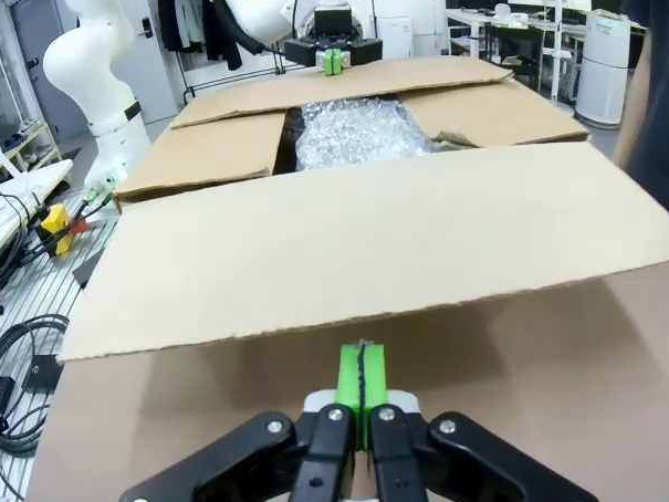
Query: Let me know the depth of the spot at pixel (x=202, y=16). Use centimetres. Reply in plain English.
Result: The distance between the lens and the spot at pixel (x=202, y=16) is 311.9 cm.
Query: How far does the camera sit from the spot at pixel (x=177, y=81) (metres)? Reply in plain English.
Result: The spot at pixel (x=177, y=81) has a depth from the camera of 3.607 m.
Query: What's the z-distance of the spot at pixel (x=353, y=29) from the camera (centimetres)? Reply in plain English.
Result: The spot at pixel (x=353, y=29) lies at roughly 45.7 cm from the camera.
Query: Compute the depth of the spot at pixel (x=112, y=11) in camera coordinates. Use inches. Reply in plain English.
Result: In camera coordinates, the spot at pixel (x=112, y=11) has a depth of 22.9 in.
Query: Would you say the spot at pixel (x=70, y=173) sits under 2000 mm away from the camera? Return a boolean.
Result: False
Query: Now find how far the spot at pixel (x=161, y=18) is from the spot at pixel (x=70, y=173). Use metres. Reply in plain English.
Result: The vector from the spot at pixel (x=70, y=173) to the spot at pixel (x=161, y=18) has a length of 1.685 m.
